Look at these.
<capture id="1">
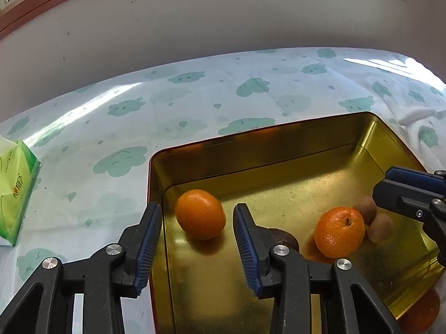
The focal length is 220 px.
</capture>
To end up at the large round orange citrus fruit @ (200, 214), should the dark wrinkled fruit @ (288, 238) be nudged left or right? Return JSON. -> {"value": "left"}
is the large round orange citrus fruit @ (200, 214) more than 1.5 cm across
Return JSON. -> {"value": true}
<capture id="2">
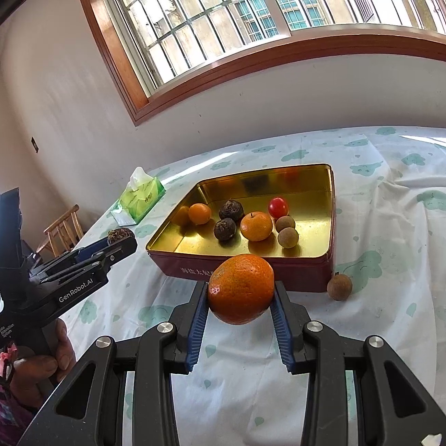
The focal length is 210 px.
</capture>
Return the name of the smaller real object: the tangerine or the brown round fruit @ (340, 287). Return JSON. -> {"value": "brown round fruit"}
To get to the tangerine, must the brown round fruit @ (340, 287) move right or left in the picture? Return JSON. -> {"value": "left"}
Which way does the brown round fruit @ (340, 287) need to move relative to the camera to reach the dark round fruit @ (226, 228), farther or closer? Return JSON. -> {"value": "farther"}
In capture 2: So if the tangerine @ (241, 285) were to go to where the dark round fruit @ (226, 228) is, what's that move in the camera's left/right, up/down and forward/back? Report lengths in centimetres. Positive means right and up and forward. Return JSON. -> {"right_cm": -2.0, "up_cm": 3.3, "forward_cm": 19.1}
